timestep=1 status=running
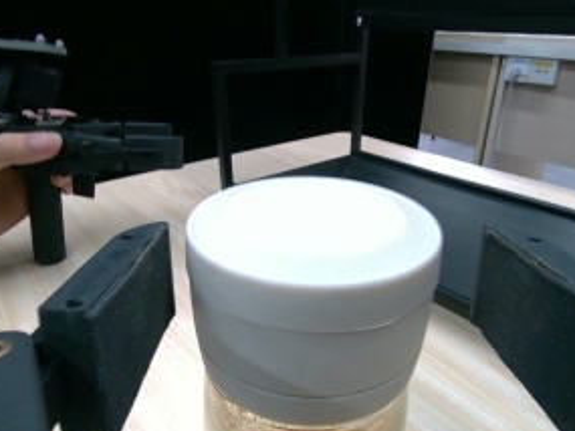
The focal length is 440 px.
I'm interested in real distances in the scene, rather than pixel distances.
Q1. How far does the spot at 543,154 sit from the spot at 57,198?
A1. Estimated: 4.7 ft.

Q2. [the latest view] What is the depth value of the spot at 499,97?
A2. The depth is 4.8 ft.

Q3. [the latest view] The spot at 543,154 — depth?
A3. Looks like 4.5 ft.

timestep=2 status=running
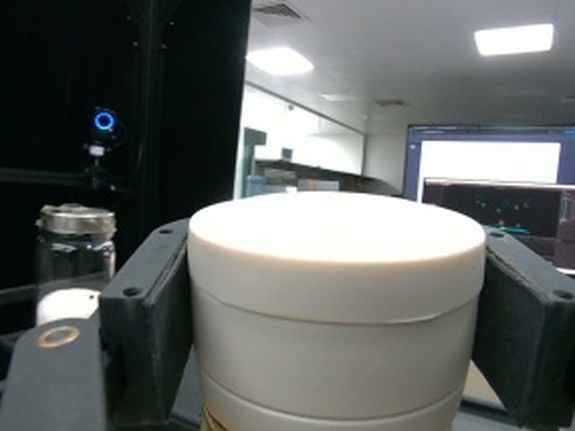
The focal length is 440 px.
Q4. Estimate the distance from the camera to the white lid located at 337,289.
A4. I'd say 0.2 ft.

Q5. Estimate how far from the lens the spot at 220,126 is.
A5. Approximately 5.2 ft.

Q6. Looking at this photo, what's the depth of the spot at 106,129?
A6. Roughly 4.2 ft.

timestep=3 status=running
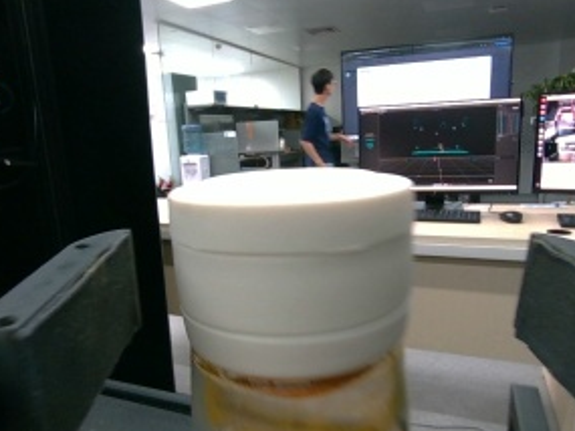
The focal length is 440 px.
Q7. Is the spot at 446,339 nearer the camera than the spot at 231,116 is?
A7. yes

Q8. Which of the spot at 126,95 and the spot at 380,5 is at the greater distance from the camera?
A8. That's the spot at 380,5.

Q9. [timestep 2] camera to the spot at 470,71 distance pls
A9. It's roughly 14.1 ft from the lens.

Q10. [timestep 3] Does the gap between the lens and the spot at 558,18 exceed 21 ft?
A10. no

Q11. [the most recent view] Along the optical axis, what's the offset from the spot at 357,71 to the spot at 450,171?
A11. I'd say -7.9 ft.

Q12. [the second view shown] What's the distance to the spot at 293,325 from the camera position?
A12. Roughly 0.2 ft from the viewpoint.

